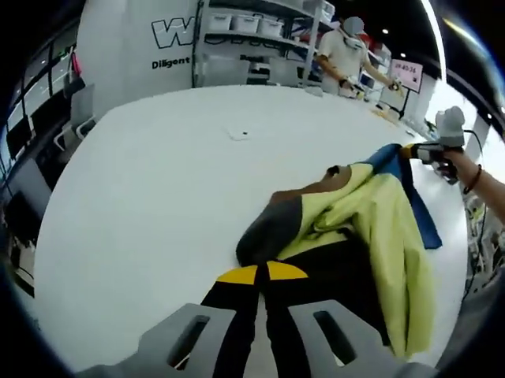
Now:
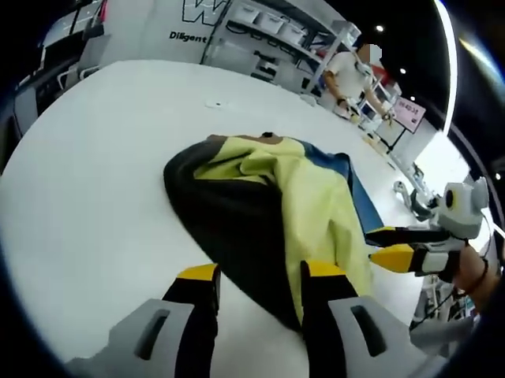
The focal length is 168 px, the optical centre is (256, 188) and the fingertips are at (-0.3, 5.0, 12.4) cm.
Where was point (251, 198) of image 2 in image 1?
[338, 263]
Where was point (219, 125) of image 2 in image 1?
[253, 156]
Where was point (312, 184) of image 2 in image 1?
[385, 214]
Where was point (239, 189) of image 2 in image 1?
[324, 256]
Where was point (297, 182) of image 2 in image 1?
[377, 223]
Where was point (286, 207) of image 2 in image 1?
[374, 258]
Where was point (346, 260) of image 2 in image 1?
[415, 283]
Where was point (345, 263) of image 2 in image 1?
[413, 286]
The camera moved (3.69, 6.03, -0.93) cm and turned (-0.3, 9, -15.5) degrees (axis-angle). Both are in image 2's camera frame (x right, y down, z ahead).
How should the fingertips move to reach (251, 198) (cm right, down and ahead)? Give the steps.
Match in image 1: (338, 263)
Lens distortion: too large to triangulate
Estimated depth ≈ 14.7 cm
Right of the camera = (x - centre x) · depth / focal length = (251 - 256) · 14.7 / 168 = -0.4 cm
Down from the camera = (y - centre y) · depth / focal length = (198 - 188) · 14.7 / 168 = 0.9 cm
Offset = (right, down, depth) - fingertips = (-0.4, 0.9, 14.7) - (-0.3, 5.0, 12.4) = (-0.1, -4.1, 2.3) cm
Between the fingers? no
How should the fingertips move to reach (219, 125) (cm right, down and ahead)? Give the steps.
Match in image 1: (253, 156)
Lens distortion: too large to triangulate
Estimated depth ≈ 27.1 cm
Right of the camera ≈ -6.4 cm
Down from the camera ≈ -11.0 cm
Offset = (right, down, depth) - fingertips = (-6.4, -11.0, 27.1) - (-0.3, 5.0, 12.4) = (-6.1, -16.0, 14.7) cm
Between the fingers? no
